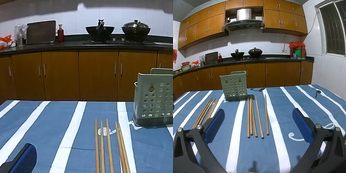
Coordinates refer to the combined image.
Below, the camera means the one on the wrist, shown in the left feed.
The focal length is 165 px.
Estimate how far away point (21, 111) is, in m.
0.494
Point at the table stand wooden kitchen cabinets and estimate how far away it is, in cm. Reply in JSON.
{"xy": [75, 78], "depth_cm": 162.3}
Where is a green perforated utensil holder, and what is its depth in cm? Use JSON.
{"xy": [159, 97], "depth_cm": 40.6}
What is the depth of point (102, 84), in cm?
164.6
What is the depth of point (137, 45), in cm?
150.2
